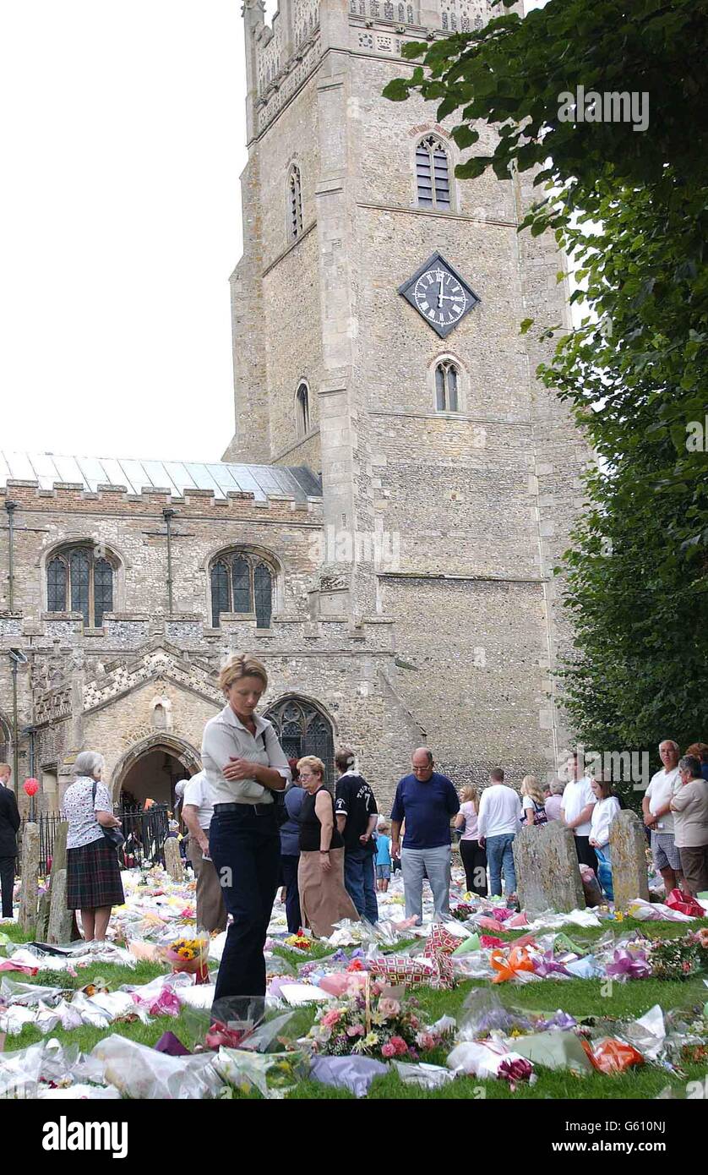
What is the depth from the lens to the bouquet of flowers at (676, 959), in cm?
877.3
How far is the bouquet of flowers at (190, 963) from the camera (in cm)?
900.0
